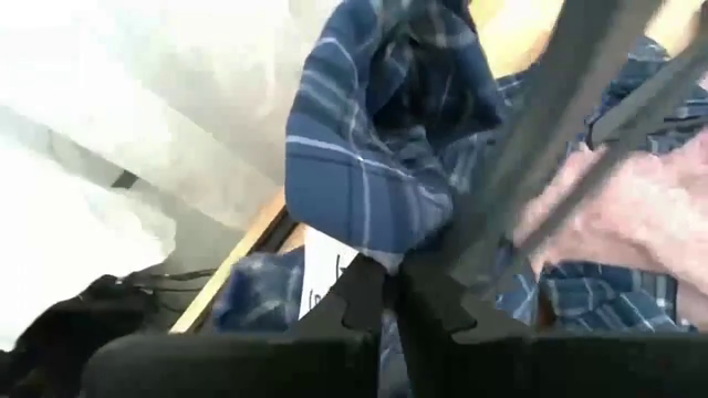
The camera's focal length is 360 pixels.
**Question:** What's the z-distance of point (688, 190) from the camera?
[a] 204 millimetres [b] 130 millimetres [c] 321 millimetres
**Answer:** [c]

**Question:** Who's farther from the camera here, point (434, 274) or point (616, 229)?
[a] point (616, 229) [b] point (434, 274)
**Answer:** [a]

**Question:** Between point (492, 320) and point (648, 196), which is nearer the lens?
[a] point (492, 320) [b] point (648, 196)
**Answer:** [a]

